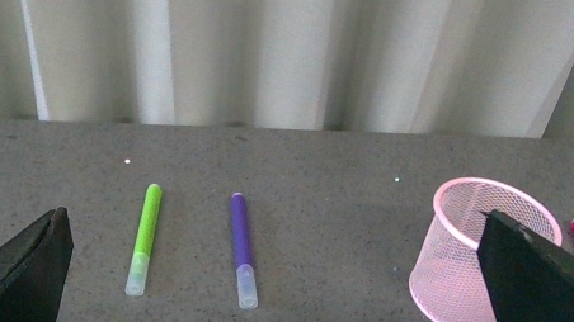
Which edge of the image, left or right, should be trimmed inward to remove the purple pen at [243, 247] while keeping the cup at [447, 275]?
Answer:
left
To drag a cursor across this photo from the cup at [447, 275] to the purple pen at [243, 247], which way would you move the mouse, left or right?
Answer:
left
